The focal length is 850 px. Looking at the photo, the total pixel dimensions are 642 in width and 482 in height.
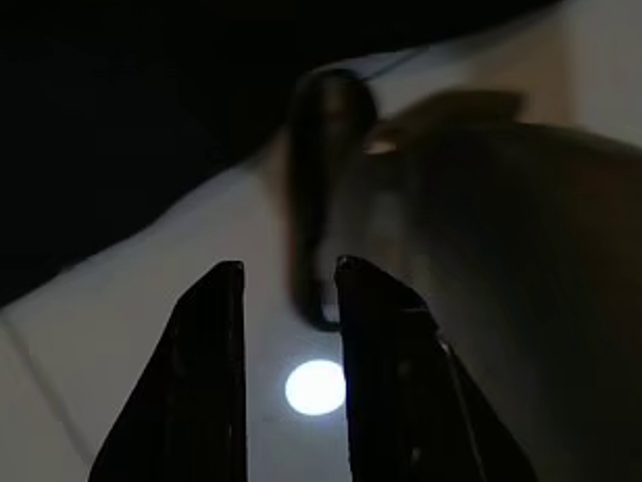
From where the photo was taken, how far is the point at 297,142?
61.3cm

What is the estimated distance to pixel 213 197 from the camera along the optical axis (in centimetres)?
61.9

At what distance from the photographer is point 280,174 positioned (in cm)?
62.2

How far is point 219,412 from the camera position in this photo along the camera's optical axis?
8.3 cm

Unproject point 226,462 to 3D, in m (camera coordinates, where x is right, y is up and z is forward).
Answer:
(-0.009, -0.020, 0.078)

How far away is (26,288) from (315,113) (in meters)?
0.25

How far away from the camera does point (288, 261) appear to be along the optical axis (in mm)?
638

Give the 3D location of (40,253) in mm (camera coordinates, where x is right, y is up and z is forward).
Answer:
(-207, -9, 614)

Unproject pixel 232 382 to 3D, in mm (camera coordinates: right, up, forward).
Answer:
(-9, -14, 87)

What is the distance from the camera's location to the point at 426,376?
0.09 m

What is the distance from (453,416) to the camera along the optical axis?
82 mm

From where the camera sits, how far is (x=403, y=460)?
0.259 feet

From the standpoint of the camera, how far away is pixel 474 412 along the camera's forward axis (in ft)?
0.28

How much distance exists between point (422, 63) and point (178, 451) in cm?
57.1
